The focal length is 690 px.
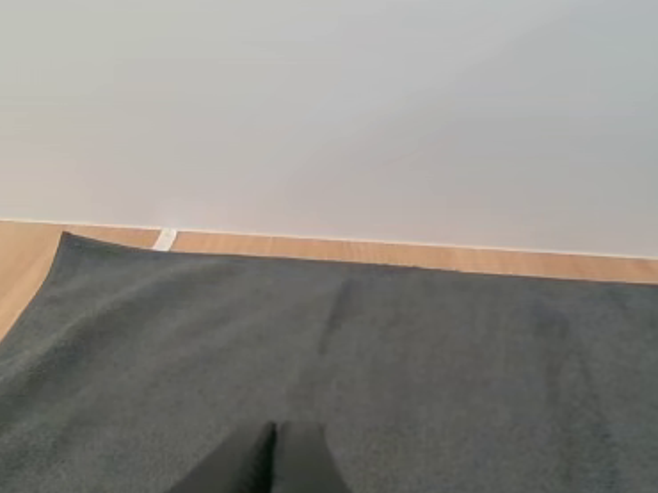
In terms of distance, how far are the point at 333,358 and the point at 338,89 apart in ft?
0.581

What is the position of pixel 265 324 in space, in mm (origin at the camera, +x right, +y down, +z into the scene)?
(-36, 45, 394)

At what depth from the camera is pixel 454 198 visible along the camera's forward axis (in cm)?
47.5

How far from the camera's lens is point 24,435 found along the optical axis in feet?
1.020

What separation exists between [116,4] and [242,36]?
3.07 inches

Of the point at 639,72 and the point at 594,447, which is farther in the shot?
the point at 639,72

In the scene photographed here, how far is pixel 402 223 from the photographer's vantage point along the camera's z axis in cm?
48.7

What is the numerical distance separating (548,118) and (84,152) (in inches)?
12.21

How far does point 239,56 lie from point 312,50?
0.151 ft

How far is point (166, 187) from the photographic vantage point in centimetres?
48.7

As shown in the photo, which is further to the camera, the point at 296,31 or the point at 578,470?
the point at 296,31

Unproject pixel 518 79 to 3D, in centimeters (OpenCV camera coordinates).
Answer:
(11.9, -10.5, 43.3)

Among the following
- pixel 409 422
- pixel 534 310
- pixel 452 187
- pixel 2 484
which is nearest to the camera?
pixel 2 484

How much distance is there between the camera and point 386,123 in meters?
0.453

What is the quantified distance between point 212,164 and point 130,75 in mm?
76

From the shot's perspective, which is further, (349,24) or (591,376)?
(349,24)

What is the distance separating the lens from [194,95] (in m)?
0.453

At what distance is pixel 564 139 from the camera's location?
1.475ft

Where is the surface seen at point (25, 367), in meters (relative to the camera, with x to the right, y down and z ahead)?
(-0.153, 0.061, 0.351)

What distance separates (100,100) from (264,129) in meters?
0.108

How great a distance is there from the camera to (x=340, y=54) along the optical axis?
1.425ft

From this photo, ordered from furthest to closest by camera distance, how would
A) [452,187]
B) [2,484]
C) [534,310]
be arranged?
[452,187], [534,310], [2,484]

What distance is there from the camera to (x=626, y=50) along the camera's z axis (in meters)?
0.420
